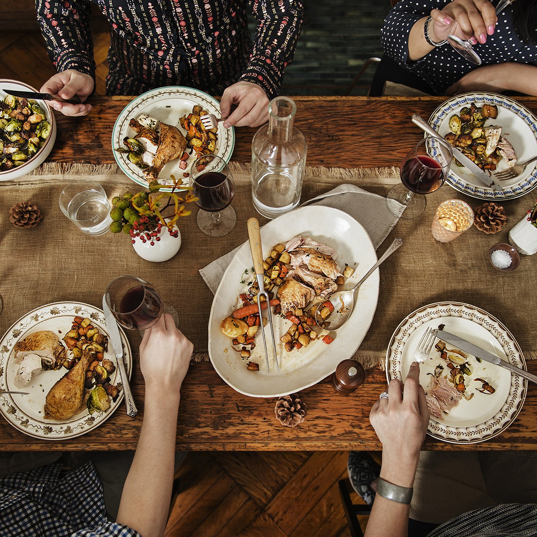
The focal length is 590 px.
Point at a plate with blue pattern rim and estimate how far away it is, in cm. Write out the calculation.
Location: (480, 405)
Edges: (419, 308), (505, 428)
Span in pixels = √((505 − 419)² + (428 − 308)²) = 148 px
Real span ≈ 26.3 cm
Depth = focal length × real span / span in pixels = 590 × 26.3 / 148 = 104.8 cm
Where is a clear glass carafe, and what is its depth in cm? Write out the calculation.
Location: (277, 161)
Edges: (272, 218), (283, 96)
Span in pixels = √((283 − 272)² + (218 − 96)²) = 122 px
Real span ≈ 22.6 cm
Depth = focal length × real span / span in pixels = 590 × 22.6 / 122 = 109.3 cm
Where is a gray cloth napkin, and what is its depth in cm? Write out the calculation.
Location: (334, 199)
Edges: (199, 271), (397, 202)
Span in pixels = √((397 − 199)² + (271 − 202)²) = 210 px
Real span ≈ 40.8 cm
Depth = focal length × real span / span in pixels = 590 × 40.8 / 210 = 114.6 cm
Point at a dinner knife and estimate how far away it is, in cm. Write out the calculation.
Location: (118, 356)
Edges: (104, 294), (134, 416)
Span in pixels = √((134 − 104)² + (416 − 294)²) = 126 px
Real span ≈ 21.8 cm
Depth = focal length × real span / span in pixels = 590 × 21.8 / 126 = 102.1 cm
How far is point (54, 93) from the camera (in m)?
1.172
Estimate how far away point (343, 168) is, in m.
1.188
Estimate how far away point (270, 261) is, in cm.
110.3
